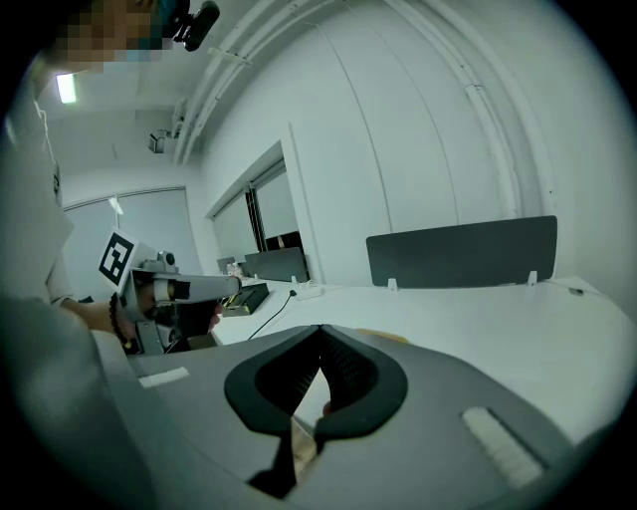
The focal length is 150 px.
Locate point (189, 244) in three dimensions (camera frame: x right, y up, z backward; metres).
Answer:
(-2.109, 0.127, -1.972)

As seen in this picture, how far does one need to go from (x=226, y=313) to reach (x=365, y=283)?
77.6 centimetres

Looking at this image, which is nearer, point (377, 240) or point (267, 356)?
point (267, 356)

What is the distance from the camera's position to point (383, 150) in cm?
59.6

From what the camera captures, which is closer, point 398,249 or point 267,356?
point 267,356

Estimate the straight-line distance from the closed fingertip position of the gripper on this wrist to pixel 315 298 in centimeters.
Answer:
65.7

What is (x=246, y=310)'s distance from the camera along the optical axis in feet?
2.216

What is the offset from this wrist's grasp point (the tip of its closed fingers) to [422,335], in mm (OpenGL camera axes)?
(292, -178, -234)

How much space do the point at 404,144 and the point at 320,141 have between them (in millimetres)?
462

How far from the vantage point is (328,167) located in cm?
77.4

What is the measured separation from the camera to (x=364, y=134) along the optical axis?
618 millimetres

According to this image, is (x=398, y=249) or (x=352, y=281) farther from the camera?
(x=352, y=281)

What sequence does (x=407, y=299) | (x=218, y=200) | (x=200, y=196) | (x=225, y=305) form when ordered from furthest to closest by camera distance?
(x=200, y=196), (x=218, y=200), (x=225, y=305), (x=407, y=299)

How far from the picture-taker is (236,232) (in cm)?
182.4

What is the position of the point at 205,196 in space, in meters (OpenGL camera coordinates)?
(-1.975, 0.958, -2.127)

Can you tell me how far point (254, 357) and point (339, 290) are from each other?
73.0cm

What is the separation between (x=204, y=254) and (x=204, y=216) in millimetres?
641

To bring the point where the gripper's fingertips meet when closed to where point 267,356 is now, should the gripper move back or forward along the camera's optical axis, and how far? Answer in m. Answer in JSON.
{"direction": "back", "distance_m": 0.043}

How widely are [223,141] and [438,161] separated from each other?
2149 mm

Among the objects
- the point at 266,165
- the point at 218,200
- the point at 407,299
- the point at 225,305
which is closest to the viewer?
the point at 407,299

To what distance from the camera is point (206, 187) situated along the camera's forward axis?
6.378 ft

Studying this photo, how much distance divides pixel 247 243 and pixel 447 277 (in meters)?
1.860

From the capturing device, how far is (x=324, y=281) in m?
0.980

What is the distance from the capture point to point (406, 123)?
19.53 inches

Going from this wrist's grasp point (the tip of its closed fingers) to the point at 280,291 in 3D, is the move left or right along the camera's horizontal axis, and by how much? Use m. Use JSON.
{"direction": "left", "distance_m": 0.251}

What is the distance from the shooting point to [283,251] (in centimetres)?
100.1

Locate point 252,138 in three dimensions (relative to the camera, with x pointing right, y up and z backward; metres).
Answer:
(-0.603, 1.005, -1.077)
